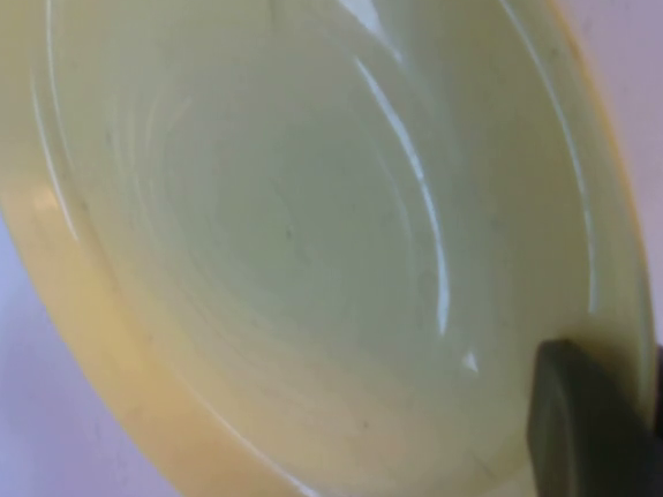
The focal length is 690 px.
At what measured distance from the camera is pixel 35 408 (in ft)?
1.049

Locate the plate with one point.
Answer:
(295, 238)

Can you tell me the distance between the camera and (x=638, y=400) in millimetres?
92

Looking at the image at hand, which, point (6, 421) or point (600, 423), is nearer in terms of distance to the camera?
point (600, 423)

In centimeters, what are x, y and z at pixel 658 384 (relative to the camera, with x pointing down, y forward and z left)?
(1.9, 9.6, -4.5)

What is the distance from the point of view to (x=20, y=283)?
0.314 metres

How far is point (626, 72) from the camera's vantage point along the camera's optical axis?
0.637 feet

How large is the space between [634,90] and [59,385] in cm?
25.7

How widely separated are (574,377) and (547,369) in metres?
0.011

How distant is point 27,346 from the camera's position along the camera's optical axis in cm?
31.7

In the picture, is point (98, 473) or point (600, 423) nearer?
point (600, 423)

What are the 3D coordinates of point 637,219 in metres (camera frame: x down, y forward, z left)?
(-0.008, 0.191, -0.083)

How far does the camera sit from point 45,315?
0.309 m

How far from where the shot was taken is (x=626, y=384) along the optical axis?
0.315 ft

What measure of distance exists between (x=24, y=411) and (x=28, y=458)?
23 mm

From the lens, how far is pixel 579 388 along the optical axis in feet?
0.317

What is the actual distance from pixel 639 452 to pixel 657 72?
0.143m
